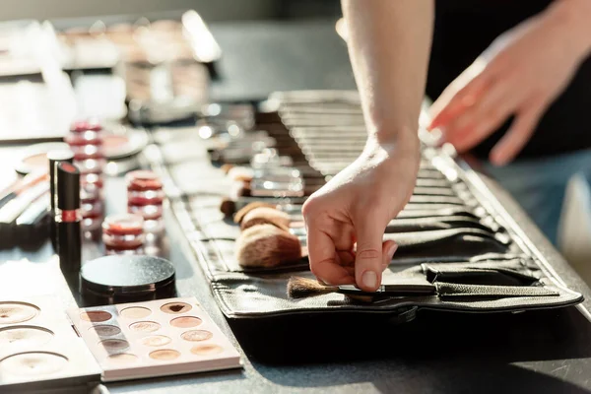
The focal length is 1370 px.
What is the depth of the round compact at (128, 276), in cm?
110.3
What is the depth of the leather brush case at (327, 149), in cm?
116.5
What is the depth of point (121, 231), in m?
1.189
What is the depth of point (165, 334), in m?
0.999
